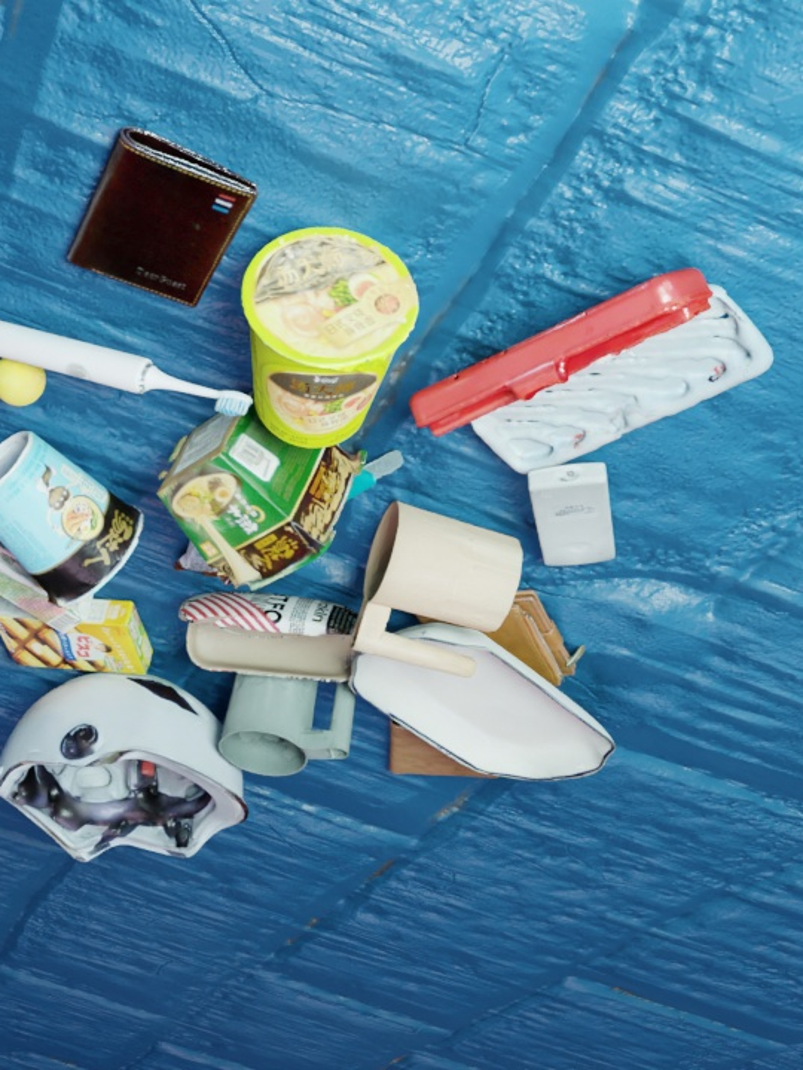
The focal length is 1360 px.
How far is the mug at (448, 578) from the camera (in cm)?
108.6
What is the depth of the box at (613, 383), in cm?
90.6
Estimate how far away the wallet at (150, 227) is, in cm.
90.2
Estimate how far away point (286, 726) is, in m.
1.239
